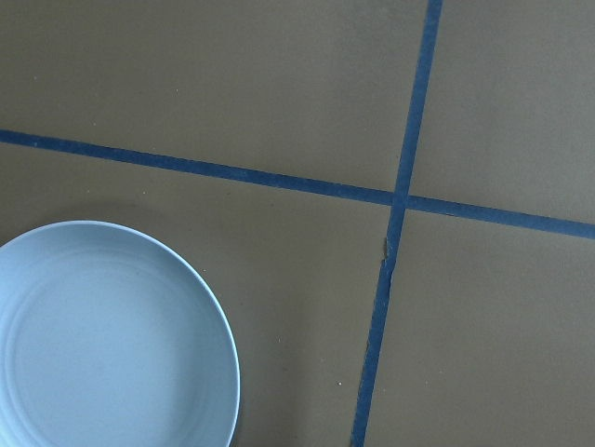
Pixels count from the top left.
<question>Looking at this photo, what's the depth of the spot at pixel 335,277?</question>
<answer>12.6 inches</answer>
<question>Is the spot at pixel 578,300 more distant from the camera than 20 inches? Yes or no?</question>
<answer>no</answer>
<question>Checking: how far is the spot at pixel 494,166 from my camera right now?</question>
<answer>12.1 inches</answer>
